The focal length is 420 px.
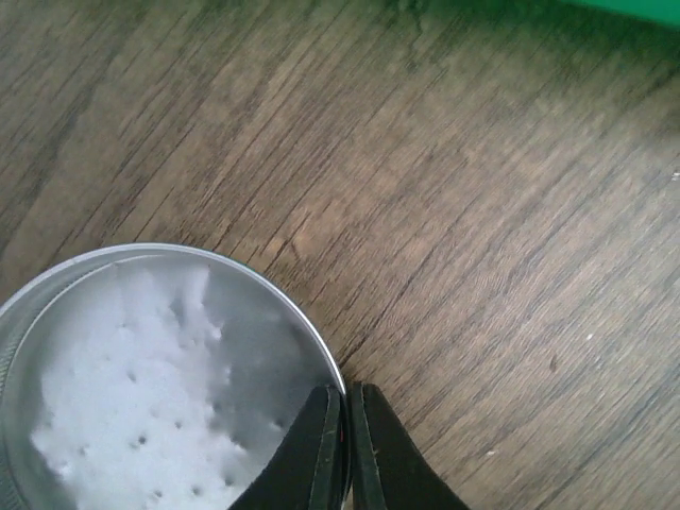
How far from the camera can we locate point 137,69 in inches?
3.78

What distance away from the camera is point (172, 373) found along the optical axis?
0.098 meters

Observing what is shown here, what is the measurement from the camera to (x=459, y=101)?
0.097 metres

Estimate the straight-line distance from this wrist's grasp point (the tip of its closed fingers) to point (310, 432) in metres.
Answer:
0.026

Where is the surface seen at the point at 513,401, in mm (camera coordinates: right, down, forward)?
(41, 34, 100)

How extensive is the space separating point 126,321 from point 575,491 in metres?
0.115

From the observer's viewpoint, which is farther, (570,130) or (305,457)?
(570,130)

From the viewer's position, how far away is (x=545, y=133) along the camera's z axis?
0.320ft

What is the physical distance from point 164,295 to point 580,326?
0.323 ft

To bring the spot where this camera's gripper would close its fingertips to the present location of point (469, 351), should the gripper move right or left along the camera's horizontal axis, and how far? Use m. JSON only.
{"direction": "right", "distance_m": 0.029}

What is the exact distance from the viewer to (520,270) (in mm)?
99

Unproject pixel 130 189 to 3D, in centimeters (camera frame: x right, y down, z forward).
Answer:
(-5.0, -1.6, 9.7)

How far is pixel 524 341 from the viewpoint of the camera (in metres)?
0.099

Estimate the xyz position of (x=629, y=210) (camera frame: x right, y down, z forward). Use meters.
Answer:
(0.068, -0.011, 0.099)

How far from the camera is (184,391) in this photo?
0.323 ft

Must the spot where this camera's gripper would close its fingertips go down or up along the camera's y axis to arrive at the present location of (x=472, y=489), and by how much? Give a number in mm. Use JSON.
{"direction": "down", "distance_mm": 21}

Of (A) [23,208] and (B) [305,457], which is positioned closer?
(B) [305,457]

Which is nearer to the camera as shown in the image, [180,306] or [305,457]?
[305,457]

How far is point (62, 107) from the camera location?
96mm

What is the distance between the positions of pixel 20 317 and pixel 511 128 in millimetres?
122

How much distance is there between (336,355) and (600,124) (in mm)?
83

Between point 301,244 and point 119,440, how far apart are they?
6.5 centimetres

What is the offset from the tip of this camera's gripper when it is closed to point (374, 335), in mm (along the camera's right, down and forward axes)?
(7, -17, 4)

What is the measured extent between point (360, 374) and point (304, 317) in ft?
0.065

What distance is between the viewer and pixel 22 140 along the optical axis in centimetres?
9.6
